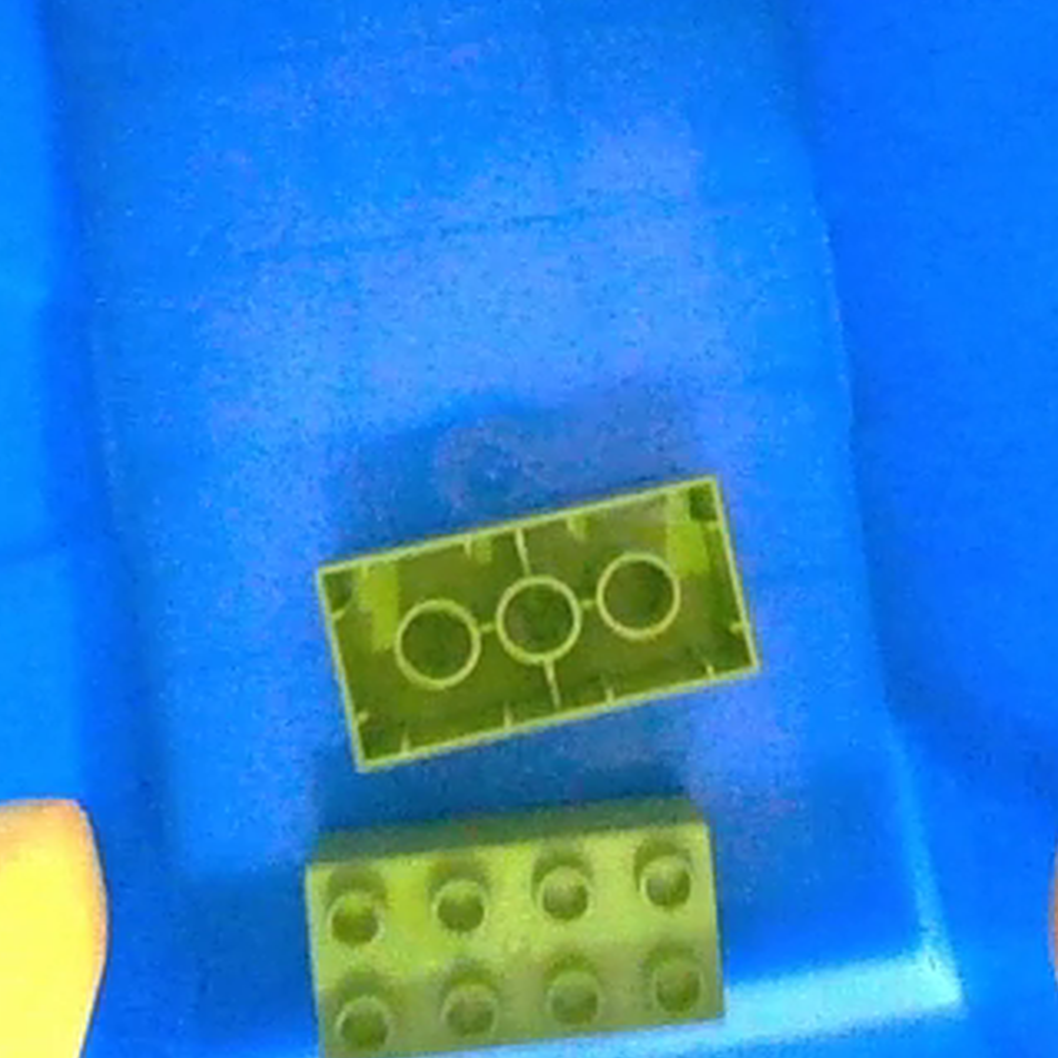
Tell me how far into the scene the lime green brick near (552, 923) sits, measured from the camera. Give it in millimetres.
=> About 199 millimetres.
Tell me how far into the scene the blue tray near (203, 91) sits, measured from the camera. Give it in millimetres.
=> About 222 millimetres.
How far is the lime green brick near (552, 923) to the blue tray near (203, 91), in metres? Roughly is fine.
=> About 0.15 metres.
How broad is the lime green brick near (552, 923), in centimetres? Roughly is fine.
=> About 3 centimetres.
